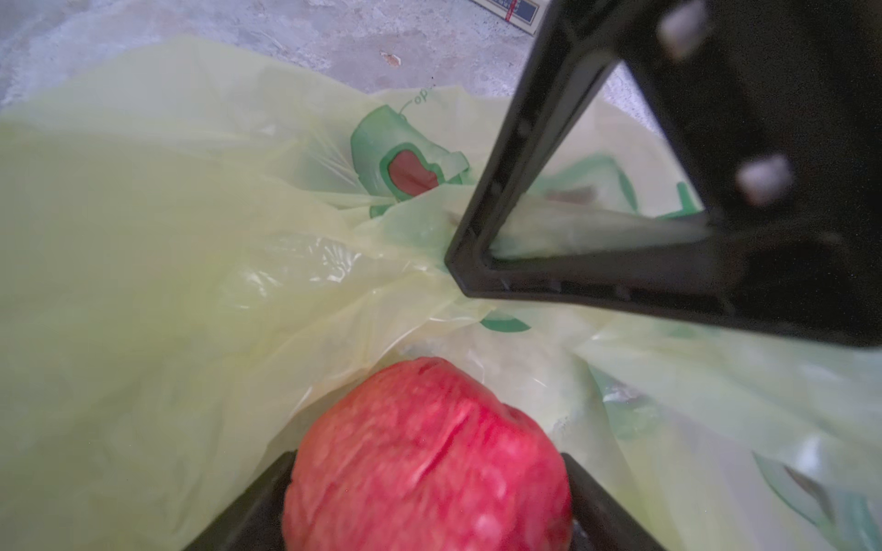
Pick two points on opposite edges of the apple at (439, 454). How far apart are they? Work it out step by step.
Actual span ~ 6.1 cm
Endpoints: (298, 454), (558, 454)
Span in pixels = 558 - 298 = 260 px
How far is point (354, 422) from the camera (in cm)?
7.2
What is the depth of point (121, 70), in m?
0.13
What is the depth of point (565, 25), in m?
0.05
